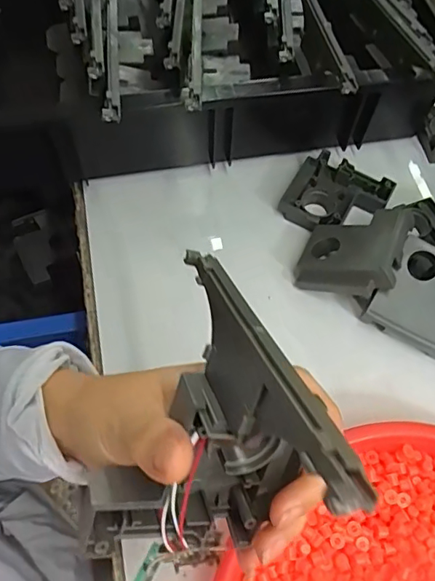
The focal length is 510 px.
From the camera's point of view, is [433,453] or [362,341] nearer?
[433,453]

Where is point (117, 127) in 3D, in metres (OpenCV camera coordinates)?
(-0.079, -0.130, 0.412)

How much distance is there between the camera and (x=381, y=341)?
397 millimetres

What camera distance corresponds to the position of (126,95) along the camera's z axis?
15.57 inches

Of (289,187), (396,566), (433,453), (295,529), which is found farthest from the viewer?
(289,187)

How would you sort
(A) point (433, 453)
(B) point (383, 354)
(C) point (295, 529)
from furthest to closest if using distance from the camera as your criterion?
(B) point (383, 354), (A) point (433, 453), (C) point (295, 529)

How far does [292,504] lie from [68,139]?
0.346 meters

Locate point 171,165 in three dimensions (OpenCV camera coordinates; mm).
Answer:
(-42, -115, 471)

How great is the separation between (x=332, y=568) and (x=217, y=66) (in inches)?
14.90

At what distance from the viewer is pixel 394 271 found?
15.16 inches

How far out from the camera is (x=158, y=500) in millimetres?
192

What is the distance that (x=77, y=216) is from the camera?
45.9 centimetres

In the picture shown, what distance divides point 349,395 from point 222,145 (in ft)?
0.794

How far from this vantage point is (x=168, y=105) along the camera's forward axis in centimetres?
39.2

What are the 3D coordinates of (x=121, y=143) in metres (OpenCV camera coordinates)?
(-0.080, -0.123, 0.434)

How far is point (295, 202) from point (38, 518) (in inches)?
13.75

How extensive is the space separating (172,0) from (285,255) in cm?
22.3

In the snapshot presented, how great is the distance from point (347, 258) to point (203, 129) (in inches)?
6.35

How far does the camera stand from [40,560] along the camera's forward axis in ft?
1.316

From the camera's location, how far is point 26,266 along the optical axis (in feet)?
2.489

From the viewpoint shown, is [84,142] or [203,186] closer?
[84,142]

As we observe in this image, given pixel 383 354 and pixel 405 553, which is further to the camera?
pixel 383 354

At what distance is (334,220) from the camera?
0.432 metres
